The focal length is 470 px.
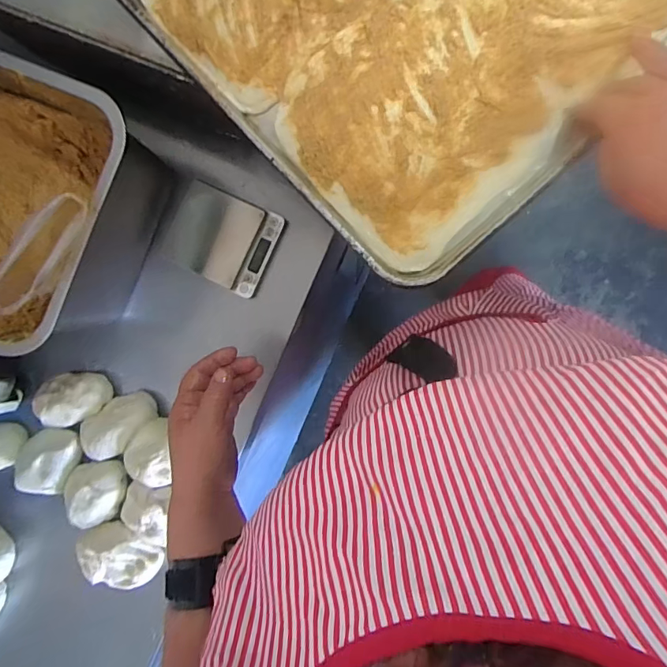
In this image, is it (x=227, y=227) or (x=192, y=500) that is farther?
(x=227, y=227)

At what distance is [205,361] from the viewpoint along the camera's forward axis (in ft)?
1.482

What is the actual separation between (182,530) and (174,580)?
0.122 ft

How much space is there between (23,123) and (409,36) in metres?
0.459

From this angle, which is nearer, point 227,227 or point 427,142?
point 427,142

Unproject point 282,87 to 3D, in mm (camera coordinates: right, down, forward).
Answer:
(-41, -202, 369)

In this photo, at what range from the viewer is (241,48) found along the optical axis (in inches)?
14.76

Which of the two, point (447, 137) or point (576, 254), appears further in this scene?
point (576, 254)

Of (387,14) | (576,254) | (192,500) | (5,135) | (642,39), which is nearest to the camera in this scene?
(642,39)

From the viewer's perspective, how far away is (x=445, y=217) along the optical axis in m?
0.364

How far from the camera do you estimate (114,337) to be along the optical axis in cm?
59.7

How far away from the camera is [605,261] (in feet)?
4.057

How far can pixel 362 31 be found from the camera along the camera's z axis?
1.188 feet

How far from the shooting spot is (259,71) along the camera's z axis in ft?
1.227

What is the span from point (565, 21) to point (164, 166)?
435mm

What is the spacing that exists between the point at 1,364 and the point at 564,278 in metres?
1.262

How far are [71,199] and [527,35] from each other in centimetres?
40.6

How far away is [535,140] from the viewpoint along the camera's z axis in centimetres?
35.5

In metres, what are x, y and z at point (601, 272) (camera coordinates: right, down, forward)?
(0.715, -0.166, 1.247)

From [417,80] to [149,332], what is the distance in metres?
0.437

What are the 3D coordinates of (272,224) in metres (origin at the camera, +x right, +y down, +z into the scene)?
(-0.071, -0.129, 0.541)

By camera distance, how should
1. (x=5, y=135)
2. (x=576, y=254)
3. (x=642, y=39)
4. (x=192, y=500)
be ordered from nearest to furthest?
(x=642, y=39) → (x=192, y=500) → (x=5, y=135) → (x=576, y=254)

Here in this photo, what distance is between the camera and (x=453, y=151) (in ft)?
1.176
